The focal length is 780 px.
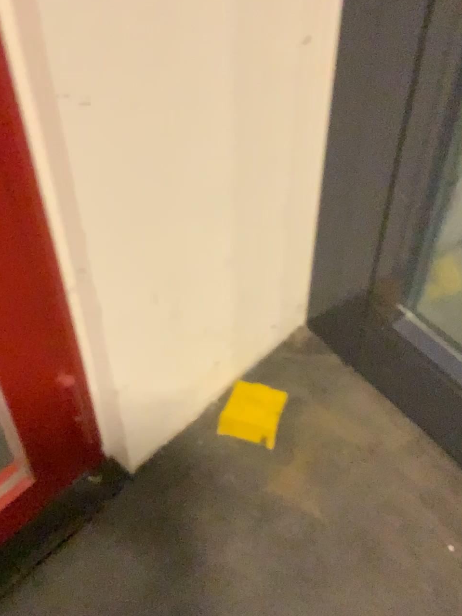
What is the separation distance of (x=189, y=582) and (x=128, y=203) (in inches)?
25.5

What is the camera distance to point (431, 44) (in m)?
0.95

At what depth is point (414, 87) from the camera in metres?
1.02

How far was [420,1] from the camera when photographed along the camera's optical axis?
3.09 feet

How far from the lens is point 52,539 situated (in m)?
1.31

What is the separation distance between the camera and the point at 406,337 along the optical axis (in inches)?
52.6

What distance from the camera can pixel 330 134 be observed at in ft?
4.01

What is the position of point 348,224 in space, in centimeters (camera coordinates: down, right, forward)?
(-14, 20, 131)

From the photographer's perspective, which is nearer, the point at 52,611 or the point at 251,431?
the point at 52,611

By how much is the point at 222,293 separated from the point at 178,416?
10.8 inches

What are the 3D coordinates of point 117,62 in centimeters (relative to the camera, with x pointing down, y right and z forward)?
(-26, -12, 82)

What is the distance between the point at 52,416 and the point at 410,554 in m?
0.62

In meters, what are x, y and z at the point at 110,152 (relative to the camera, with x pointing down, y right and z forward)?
(-0.18, -0.14, 0.89)

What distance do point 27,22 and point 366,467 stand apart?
974 mm

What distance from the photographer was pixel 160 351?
1241mm

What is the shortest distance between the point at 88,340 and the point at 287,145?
1.36 feet

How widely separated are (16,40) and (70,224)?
0.25m

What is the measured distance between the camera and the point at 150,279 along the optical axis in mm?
1095

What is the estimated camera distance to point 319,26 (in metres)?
1.05
